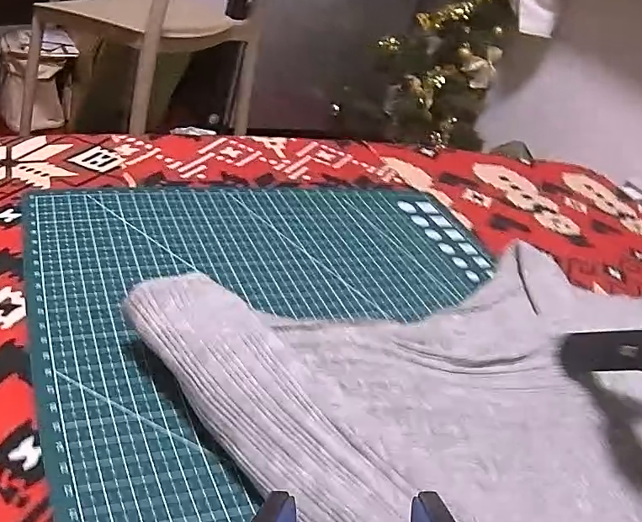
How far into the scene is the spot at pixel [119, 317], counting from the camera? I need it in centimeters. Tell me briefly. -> The estimated depth of the spot at pixel [119, 317] from the camera is 28 cm.
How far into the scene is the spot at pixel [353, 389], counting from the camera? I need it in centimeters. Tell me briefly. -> The estimated depth of the spot at pixel [353, 389] from the camera is 26 cm.
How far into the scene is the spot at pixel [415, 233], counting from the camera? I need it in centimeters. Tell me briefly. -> The estimated depth of the spot at pixel [415, 233] from the camera is 42 cm.
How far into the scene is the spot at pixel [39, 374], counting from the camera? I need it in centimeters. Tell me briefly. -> The estimated depth of the spot at pixel [39, 374] from the camera is 24 cm.
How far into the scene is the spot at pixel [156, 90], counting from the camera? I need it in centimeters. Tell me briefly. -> The estimated depth of the spot at pixel [156, 90] from the camera is 160 cm.
